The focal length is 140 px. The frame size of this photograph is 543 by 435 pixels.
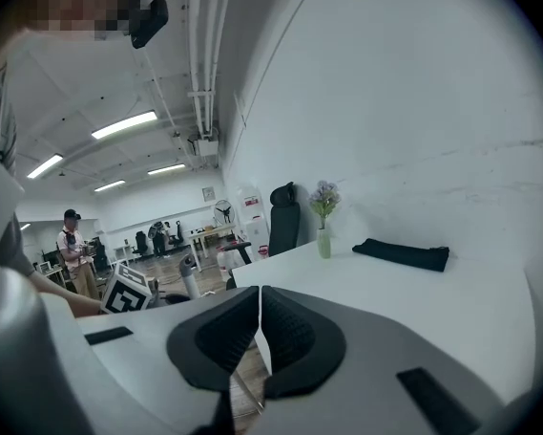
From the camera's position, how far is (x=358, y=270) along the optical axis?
44.7 centimetres

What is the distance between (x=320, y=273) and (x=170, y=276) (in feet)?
11.42

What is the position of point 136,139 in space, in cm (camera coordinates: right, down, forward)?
(-346.9, -207.8, 259.5)

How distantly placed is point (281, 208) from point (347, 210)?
56.3 cm

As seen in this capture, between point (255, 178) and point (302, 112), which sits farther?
point (255, 178)

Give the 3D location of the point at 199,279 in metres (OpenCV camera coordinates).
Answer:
(-1.352, 1.186, 2.421)

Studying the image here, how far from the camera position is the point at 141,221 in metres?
4.07

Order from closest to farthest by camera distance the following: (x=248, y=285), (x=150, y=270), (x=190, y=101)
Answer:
(x=248, y=285) → (x=190, y=101) → (x=150, y=270)

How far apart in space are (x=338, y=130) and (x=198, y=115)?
8.292 ft

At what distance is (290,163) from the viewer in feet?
3.53

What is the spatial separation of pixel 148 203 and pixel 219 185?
2718mm

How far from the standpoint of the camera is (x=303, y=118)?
0.79 m

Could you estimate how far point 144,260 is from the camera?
4113 millimetres

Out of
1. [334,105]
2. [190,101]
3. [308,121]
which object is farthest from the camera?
[190,101]

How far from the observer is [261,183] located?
1.78m

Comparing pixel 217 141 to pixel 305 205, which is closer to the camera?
pixel 305 205

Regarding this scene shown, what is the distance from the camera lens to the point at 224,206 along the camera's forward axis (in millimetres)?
4484

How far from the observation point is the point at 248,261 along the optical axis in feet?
4.38

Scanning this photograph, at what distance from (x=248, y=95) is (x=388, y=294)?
6.799 ft

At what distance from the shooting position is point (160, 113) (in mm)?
2334

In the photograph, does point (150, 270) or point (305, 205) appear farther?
point (150, 270)

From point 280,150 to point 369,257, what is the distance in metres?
1.03

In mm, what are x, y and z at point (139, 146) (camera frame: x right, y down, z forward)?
(-3716, -2050, 2940)
